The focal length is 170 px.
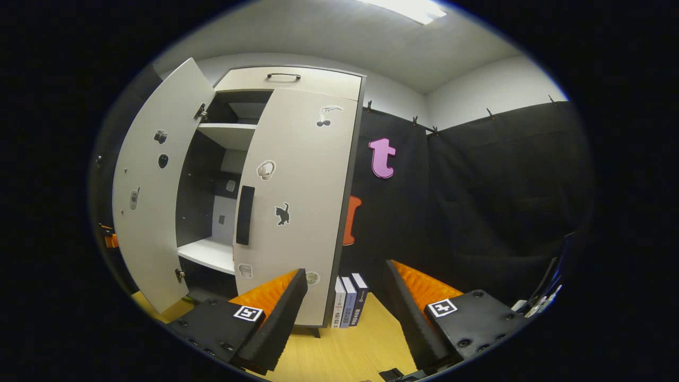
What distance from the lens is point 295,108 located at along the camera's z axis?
394mm

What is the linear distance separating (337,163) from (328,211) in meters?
0.134

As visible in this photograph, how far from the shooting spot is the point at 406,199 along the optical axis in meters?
1.077

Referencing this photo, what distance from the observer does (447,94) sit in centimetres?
143.6

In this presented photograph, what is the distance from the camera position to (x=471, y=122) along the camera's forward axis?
2.617 feet

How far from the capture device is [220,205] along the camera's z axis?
671 millimetres

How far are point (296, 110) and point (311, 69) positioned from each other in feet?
0.734

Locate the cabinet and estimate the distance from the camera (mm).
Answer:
(289, 79), 400 mm

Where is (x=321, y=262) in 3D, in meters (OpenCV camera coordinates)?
(-0.044, 0.186, 0.378)

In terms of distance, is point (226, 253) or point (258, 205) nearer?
point (258, 205)

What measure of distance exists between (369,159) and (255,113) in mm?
741

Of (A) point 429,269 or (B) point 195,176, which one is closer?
(B) point 195,176

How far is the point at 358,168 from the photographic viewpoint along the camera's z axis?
103.3cm

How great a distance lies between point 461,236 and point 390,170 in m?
0.668

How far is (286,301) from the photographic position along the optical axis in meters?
0.088

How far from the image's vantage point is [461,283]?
0.671 metres

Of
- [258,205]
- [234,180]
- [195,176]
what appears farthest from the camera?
[234,180]

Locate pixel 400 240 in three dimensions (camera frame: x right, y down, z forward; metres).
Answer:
(0.401, 0.340, 1.045)
